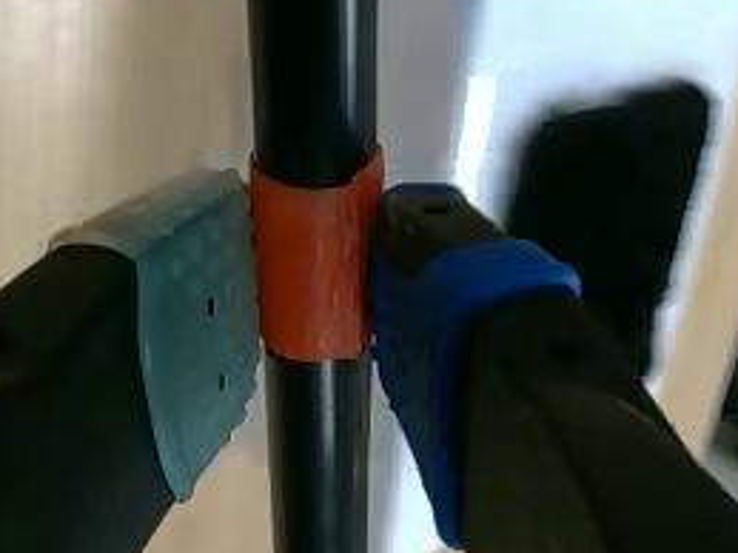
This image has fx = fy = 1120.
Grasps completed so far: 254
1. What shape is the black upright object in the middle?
A long, thin cylinder
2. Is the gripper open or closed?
The gripper is closed around an object between its fingers.
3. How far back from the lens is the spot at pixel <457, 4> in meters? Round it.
Somewhere near 0.22 m.
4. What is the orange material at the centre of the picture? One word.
Tape
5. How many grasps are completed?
254 grasps
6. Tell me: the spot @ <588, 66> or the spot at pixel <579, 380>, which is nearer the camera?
The spot at pixel <579, 380> is the nearer one.
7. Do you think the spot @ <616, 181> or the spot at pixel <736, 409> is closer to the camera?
The closer one is the spot @ <616, 181>.
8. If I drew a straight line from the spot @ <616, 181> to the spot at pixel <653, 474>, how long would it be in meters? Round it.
They're about 0.20 m apart.
